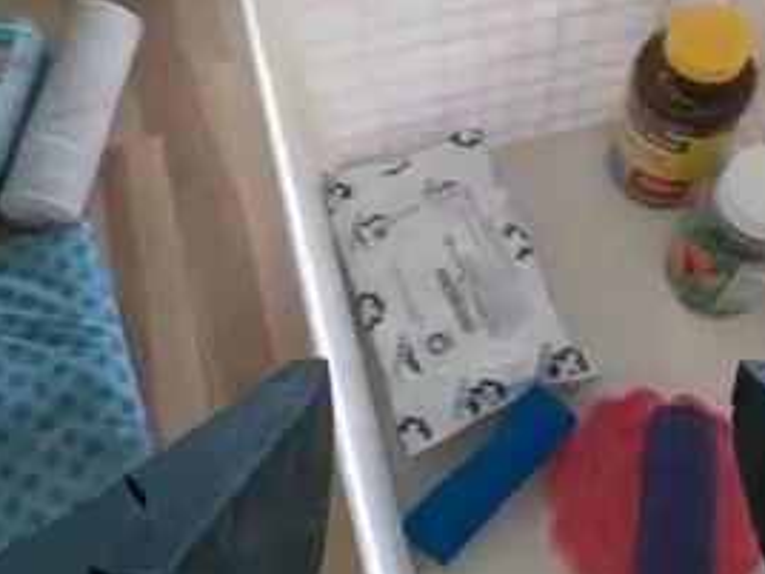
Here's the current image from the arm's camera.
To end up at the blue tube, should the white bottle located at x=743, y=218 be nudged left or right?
left
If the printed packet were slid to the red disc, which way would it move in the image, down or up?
down
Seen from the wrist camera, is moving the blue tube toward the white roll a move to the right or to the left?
left
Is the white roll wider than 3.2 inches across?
No
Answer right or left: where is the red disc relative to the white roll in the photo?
right
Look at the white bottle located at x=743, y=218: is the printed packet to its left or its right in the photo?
left
